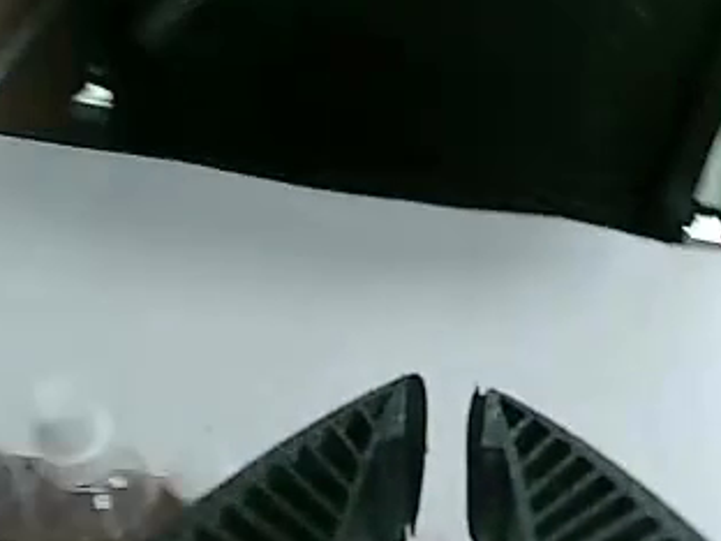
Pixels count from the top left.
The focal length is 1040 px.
**Question:** How far off is the spot at pixel 400,445 from whoever took this picture, in inches?
**Answer:** about 4.9 inches

**Question:** How far off is the spot at pixel 454,403 from whoever took this picture, in inches?
**Answer:** about 20.6 inches

**Question:** How far off is the spot at pixel 158,359 from whoever took this picture, in inches?
**Answer:** about 21.3 inches

